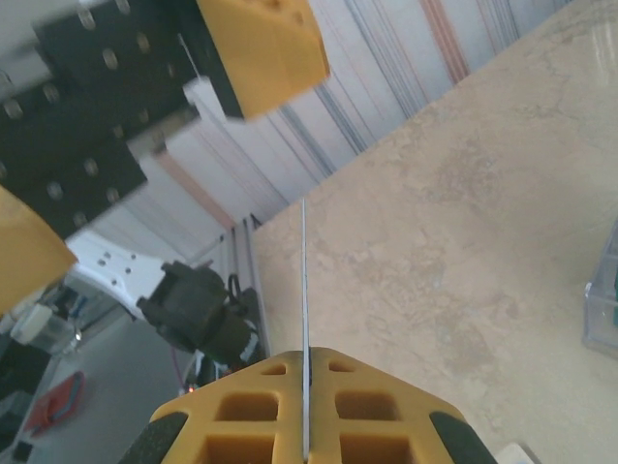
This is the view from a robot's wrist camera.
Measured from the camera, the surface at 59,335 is 83 cm away.
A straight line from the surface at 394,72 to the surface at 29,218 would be 70 cm long.
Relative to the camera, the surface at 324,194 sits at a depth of 66 cm.
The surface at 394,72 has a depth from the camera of 68 cm.
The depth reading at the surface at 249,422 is 6 cm.
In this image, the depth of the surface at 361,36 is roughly 64 cm.
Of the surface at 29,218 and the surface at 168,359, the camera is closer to the surface at 29,218.
